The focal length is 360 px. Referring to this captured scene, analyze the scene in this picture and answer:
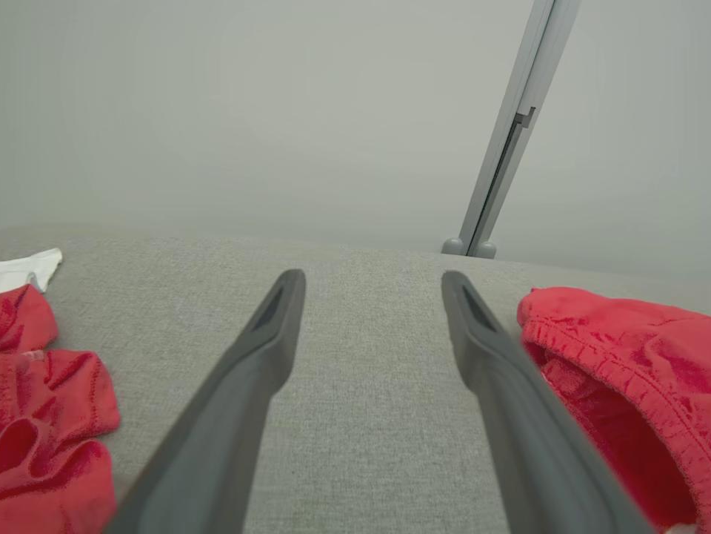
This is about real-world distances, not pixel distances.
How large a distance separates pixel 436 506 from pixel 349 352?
10.9 centimetres

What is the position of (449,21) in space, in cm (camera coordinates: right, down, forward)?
(13.8, -36.5, 51.1)

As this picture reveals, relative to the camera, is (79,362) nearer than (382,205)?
Yes

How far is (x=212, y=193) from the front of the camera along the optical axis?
67.1cm

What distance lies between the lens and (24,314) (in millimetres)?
228

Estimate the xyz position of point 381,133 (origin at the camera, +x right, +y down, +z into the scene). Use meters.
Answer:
(0.044, -0.227, 0.605)

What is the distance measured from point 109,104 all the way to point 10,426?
60.4 cm

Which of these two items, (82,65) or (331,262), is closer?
(331,262)

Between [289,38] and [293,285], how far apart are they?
56.2 cm

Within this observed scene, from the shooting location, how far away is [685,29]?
0.493m

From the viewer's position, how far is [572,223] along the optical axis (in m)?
0.691

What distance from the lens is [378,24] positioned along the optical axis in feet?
1.700

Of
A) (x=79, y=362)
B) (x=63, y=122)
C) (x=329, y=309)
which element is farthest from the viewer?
(x=63, y=122)

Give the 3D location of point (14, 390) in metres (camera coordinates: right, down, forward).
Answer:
(-0.150, 0.054, 0.163)

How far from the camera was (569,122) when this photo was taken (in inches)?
23.02

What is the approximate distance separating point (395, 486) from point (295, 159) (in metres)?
0.553

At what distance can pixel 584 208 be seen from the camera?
2.203ft

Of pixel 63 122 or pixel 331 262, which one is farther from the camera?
pixel 63 122

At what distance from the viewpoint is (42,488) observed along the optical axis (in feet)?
0.468

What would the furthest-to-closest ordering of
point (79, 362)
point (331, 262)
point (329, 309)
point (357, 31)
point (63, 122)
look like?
point (63, 122)
point (357, 31)
point (331, 262)
point (329, 309)
point (79, 362)

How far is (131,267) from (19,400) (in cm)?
17.4

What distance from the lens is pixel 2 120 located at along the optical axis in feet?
1.996
